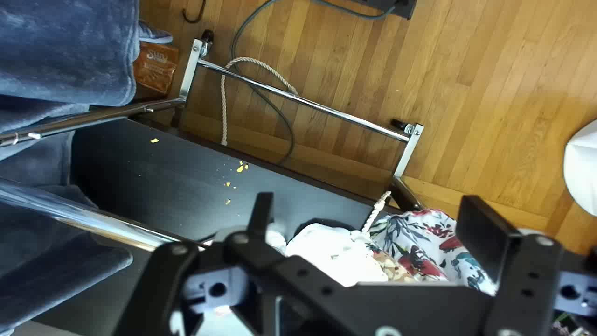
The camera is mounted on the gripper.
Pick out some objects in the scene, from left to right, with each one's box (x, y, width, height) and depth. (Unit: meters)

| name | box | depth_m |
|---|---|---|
| metal garment rack | [0, 32, 424, 218] | 0.308 |
| blue blanket | [0, 0, 139, 106] | 0.409 |
| blue blanket | [0, 96, 89, 78] | 0.372 |
| blue blanket | [0, 186, 132, 149] | 0.538 |
| orange snack bag | [133, 42, 45, 52] | 1.093 |
| white cloth | [286, 224, 102, 63] | 0.737 |
| white cloth | [369, 209, 128, 86] | 0.522 |

